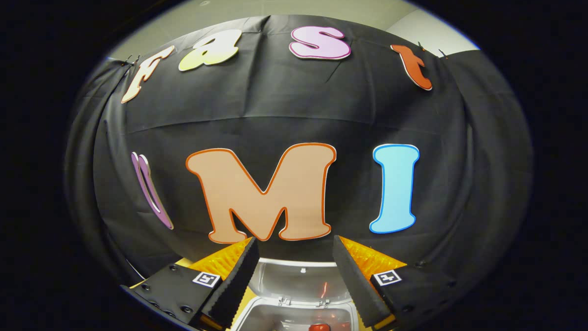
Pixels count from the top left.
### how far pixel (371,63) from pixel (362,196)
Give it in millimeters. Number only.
449

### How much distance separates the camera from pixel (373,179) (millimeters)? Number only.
374

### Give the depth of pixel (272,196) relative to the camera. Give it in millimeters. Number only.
350

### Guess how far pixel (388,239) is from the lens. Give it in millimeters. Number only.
368

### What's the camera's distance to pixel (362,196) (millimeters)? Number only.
378

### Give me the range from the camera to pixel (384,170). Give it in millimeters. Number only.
367

